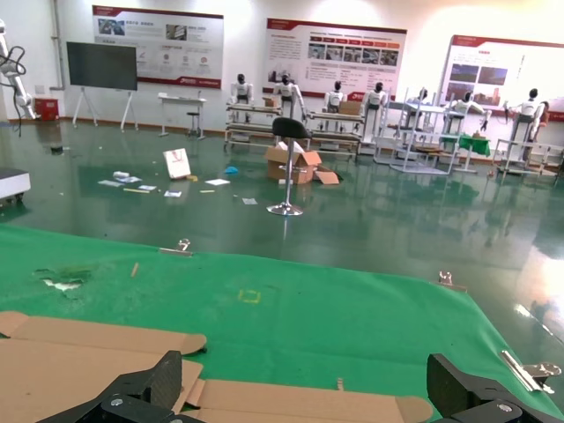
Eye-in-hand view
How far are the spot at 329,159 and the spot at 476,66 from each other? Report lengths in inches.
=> about 97.3 in
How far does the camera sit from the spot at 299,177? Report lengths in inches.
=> about 165.9 in
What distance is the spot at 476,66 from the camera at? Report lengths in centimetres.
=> about 491.1 cm
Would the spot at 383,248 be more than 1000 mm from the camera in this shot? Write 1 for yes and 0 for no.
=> 1
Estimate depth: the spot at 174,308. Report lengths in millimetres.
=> about 574 mm
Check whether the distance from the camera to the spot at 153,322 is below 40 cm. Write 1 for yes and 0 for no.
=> 0
